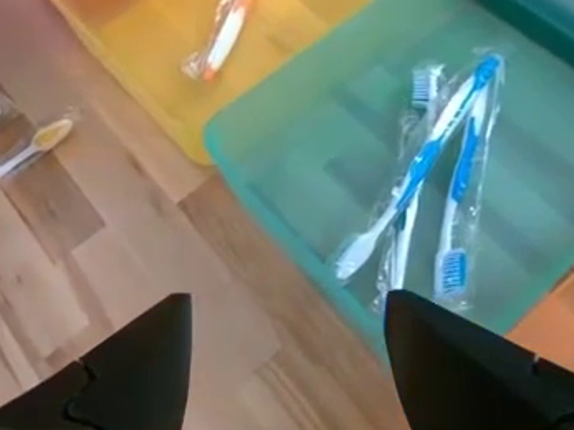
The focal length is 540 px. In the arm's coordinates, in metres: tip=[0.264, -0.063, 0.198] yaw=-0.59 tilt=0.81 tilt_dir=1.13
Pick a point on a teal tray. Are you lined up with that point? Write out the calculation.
Teal tray: at (535, 136)
Spot straight below the gripper: (327, 411)
Offset right in the image ≈ 0.146 m
Offset up in the image ≈ 0.169 m
Image right, in the arm's axes = (cos(yaw), sin(yaw)) = (cos(-0.59), sin(-0.59)) = (0.831, -0.556)
Image up, in the arm's axes = (-sin(yaw), cos(yaw)) = (0.556, 0.831)
Move = offset right × image right + offset up × image up = 0.146 × (0.831, -0.556) + 0.169 × (0.556, 0.831) = (0.215, 0.059) m
Target = tip + move = (0.264, -0.063) + (0.215, 0.059) = (0.479, -0.004) m
Distance to move = √(0.215² + 0.059²) = 0.223 m
Lined up (within 0.02 m)? 0.223 ≥ 0.02, so no
